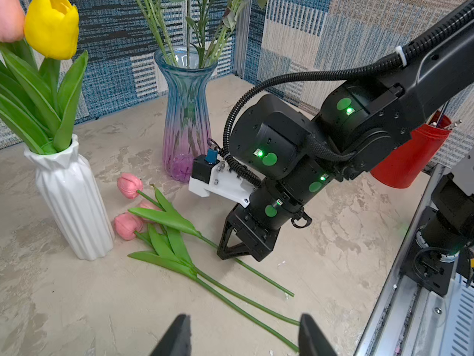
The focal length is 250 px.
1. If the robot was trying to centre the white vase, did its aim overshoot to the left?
no
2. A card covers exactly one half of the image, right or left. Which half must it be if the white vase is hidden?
left
